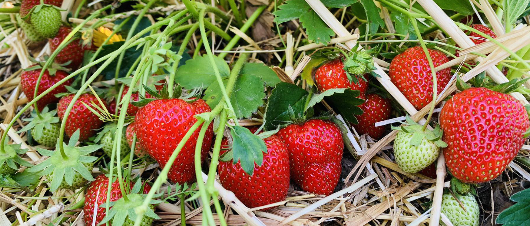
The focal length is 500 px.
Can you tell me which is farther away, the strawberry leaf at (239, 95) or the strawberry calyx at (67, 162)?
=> strawberry leaf
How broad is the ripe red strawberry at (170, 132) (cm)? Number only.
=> 3.8
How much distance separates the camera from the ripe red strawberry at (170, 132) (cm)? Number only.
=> 21.3
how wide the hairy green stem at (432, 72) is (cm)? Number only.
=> 0.2
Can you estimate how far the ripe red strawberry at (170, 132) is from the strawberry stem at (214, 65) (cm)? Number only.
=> 3.5
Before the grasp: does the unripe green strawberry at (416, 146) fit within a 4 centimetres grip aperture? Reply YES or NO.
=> YES
